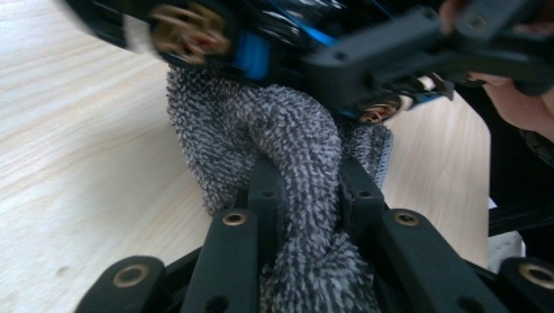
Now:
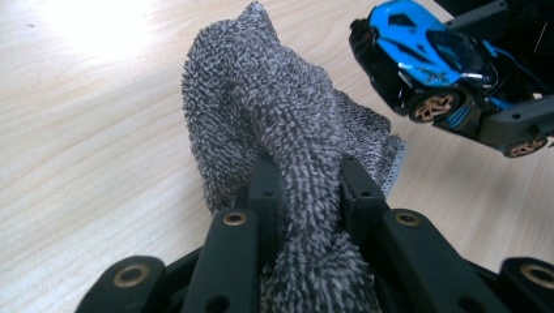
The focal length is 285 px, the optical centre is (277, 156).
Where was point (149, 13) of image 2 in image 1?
out of view
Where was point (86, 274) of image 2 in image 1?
out of view
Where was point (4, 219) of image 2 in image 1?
out of view
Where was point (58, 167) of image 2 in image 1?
out of view
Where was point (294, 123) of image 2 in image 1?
moved
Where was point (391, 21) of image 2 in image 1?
out of view
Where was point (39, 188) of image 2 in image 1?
out of view
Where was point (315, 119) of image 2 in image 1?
moved
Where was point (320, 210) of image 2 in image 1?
moved
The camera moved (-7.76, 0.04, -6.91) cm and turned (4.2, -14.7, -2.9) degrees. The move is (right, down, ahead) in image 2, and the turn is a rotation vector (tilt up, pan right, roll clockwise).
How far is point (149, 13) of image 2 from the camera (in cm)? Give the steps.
Same point in image 1: out of view, so can't triangulate
Estimated depth ≈ 23.7 cm
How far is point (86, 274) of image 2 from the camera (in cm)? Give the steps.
Same point in image 1: out of view, so can't triangulate
Estimated depth ≈ 14.1 cm
